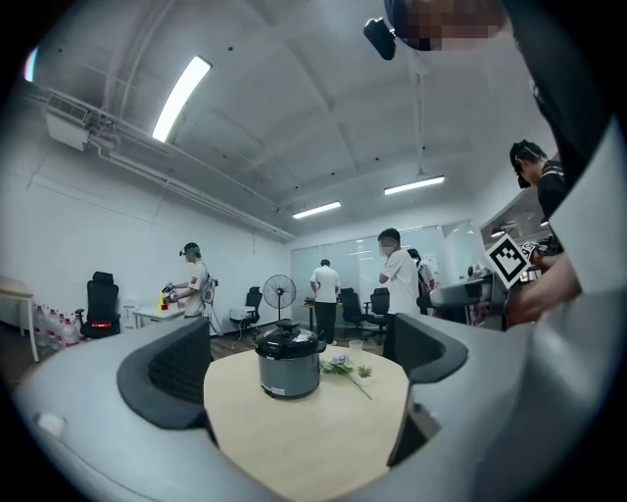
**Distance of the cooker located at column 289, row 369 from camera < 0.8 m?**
Yes

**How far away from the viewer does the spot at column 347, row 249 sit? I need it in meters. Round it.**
Approximately 4.2 m

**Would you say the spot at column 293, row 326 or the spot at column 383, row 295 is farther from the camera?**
The spot at column 383, row 295

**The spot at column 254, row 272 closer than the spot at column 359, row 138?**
No

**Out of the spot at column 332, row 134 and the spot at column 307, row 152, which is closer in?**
The spot at column 332, row 134

